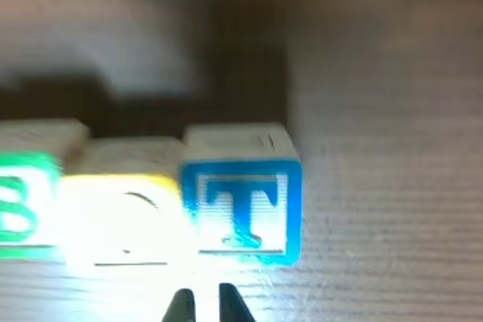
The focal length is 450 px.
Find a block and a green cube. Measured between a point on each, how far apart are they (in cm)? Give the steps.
Block: at (243, 174), depth ≈ 10.7 cm
Green cube: at (2, 183), depth ≈ 11.3 cm
Difference across the image ≈ 6.0 cm
Depth difference = 11.3 - 10.7 = 0.6 cm
Distance = √(difference across the image² + depth difference²) = √(6.0² + 0.6²) = 6.0 cm
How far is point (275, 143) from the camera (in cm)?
11.9
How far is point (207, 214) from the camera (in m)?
0.111
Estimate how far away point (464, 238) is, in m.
0.145
